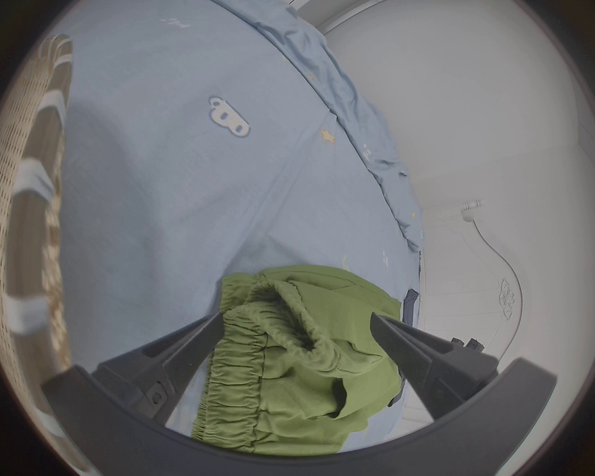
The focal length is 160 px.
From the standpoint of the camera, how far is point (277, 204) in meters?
0.150

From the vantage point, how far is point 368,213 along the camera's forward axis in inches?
12.88

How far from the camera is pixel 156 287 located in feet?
0.241

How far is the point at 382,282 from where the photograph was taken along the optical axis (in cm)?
33.0

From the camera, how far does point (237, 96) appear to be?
13.3 cm

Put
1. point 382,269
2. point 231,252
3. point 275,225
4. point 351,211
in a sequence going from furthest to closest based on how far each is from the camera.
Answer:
point 382,269 > point 351,211 > point 275,225 > point 231,252

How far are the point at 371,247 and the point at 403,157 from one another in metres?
1.439

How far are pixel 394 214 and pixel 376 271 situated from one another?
323 mm

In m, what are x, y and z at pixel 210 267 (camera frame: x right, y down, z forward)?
(-0.058, 0.019, 0.100)

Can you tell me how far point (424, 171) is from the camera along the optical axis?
4.050ft

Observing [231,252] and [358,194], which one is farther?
[358,194]

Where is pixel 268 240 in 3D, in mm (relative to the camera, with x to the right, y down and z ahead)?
(-25, 2, 137)

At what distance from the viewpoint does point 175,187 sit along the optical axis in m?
0.089

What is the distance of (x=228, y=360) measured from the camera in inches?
3.64

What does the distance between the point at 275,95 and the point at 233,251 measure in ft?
0.721

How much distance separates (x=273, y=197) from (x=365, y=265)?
8.29 inches

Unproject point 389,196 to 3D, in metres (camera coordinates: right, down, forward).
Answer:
(0.296, -0.134, 0.466)

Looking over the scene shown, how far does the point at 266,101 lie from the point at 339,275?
238mm

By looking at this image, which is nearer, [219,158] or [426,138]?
[219,158]

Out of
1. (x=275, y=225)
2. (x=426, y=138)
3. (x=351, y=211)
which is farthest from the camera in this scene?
(x=426, y=138)

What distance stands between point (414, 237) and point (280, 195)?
0.728 metres

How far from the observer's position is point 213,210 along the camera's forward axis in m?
0.107

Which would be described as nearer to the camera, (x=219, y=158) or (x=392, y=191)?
(x=219, y=158)
